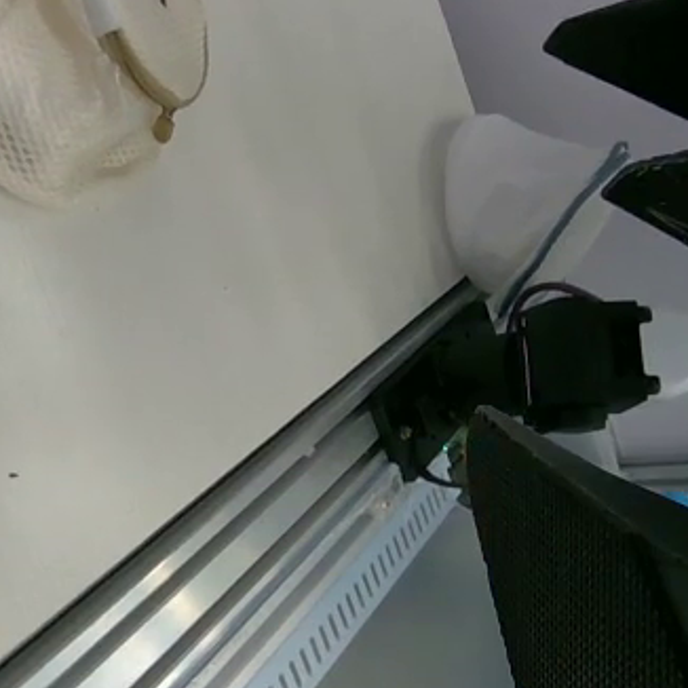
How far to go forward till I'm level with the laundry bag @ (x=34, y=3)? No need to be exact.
Roughly 0.24 meters.

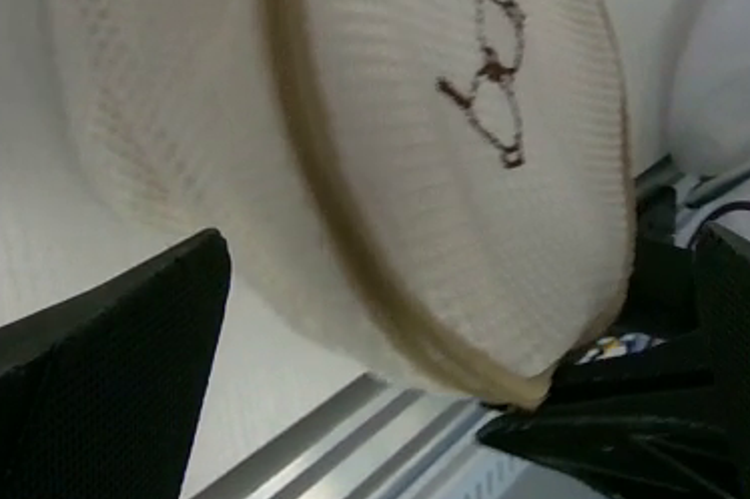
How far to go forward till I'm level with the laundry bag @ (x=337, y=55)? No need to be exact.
Roughly 0.03 meters.

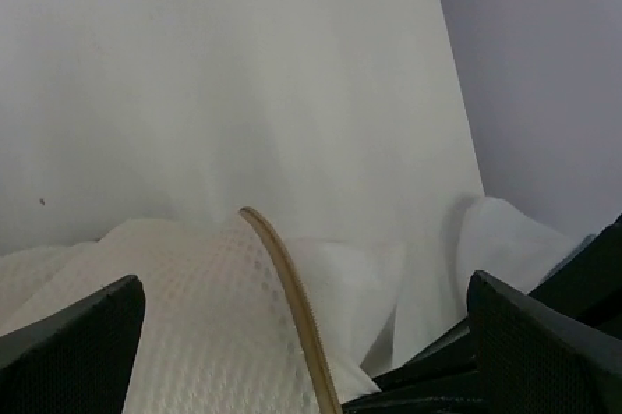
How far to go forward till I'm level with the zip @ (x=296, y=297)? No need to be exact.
Roughly 0.01 meters.

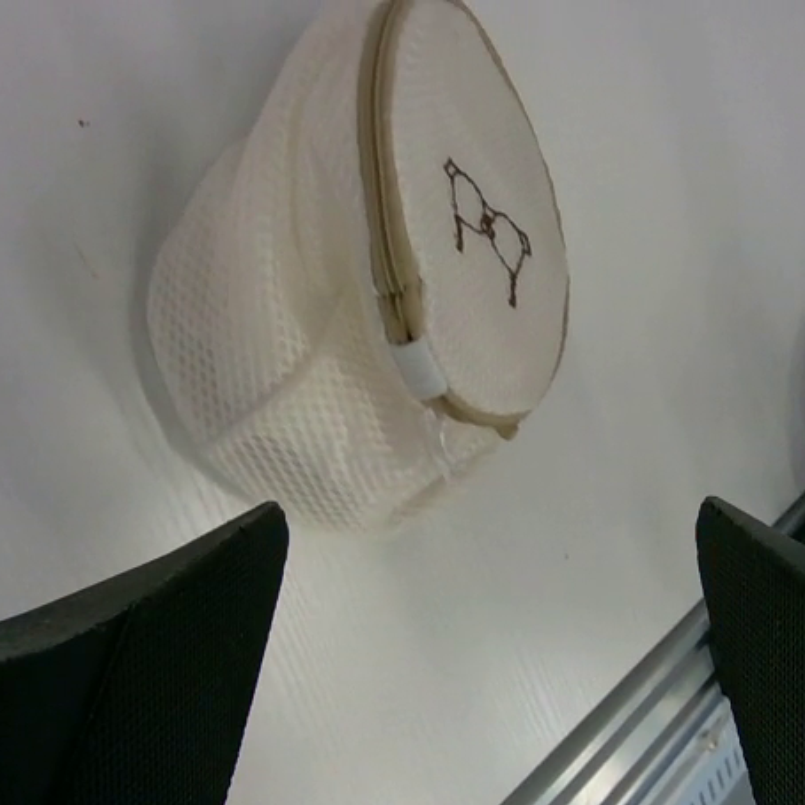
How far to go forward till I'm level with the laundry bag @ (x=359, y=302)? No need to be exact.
Roughly 0.09 meters.

